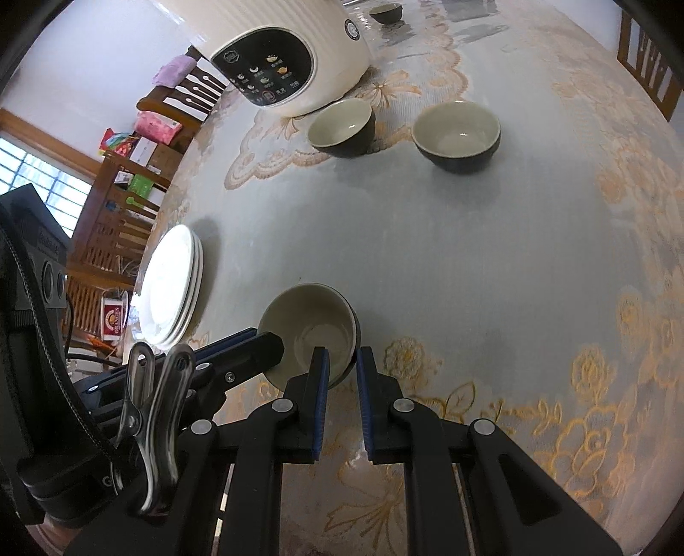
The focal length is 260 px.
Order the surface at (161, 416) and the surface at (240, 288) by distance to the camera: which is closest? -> The surface at (161, 416).
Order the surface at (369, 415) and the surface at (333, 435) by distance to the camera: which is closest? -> The surface at (369, 415).
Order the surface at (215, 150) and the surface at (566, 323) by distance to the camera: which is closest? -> The surface at (566, 323).
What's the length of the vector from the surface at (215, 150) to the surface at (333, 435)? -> 437 mm.
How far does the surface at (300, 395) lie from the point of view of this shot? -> 87 mm.
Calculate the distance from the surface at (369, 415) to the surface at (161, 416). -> 67 mm.
